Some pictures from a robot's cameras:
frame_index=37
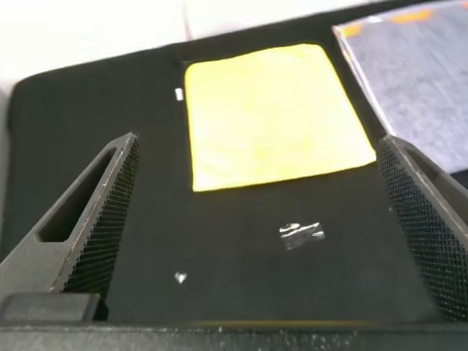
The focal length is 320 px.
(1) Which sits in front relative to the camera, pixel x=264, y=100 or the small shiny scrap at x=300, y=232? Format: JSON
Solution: {"estimate": "small shiny scrap at x=300, y=232"}
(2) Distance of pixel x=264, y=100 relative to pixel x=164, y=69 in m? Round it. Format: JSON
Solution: {"estimate_m": 0.21}
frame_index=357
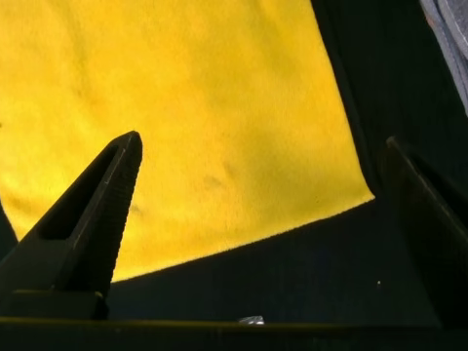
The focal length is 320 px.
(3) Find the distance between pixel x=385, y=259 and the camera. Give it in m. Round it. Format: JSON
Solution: {"estimate_m": 0.26}
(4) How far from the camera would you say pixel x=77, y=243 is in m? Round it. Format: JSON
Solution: {"estimate_m": 0.08}
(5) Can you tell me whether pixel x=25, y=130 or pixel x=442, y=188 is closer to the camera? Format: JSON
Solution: {"estimate": "pixel x=442, y=188"}
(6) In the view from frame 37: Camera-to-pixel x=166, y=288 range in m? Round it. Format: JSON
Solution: {"estimate_m": 0.42}
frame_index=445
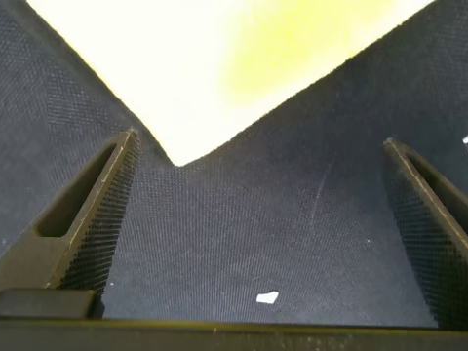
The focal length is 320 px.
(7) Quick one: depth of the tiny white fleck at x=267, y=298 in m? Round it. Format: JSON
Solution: {"estimate_m": 0.21}
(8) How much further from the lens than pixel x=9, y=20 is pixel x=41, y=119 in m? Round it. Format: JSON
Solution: {"estimate_m": 0.02}
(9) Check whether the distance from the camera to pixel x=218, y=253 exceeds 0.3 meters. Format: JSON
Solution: {"estimate": false}
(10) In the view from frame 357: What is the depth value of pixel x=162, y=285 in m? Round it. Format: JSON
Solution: {"estimate_m": 0.27}
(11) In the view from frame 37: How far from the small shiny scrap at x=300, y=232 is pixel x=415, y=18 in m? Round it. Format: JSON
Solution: {"estimate_m": 0.52}
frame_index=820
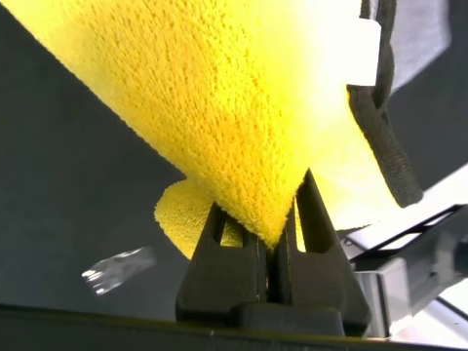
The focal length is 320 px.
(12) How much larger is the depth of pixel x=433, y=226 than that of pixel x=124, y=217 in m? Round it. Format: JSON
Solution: {"estimate_m": 0.27}
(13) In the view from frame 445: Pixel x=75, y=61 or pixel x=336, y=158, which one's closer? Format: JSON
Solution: {"estimate": "pixel x=75, y=61"}
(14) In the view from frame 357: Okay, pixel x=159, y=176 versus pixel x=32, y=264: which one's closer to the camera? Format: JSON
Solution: {"estimate": "pixel x=32, y=264"}
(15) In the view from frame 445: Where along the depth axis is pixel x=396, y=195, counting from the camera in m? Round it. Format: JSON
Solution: {"estimate_m": 0.11}
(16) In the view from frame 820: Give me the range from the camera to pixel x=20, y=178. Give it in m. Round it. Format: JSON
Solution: {"estimate_m": 0.22}
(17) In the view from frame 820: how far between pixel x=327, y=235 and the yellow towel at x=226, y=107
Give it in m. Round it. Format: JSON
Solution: {"estimate_m": 0.05}
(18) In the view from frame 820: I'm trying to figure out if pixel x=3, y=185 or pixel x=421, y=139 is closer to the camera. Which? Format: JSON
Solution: {"estimate": "pixel x=3, y=185"}
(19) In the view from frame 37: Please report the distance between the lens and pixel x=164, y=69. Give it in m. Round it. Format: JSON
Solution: {"estimate_m": 0.62}
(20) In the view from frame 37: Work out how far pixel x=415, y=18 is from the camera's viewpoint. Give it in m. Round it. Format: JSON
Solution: {"estimate_m": 0.64}
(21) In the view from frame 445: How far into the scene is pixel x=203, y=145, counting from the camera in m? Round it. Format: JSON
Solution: {"estimate_m": 0.14}
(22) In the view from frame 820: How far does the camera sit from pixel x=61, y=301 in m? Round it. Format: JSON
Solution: {"estimate_m": 0.26}
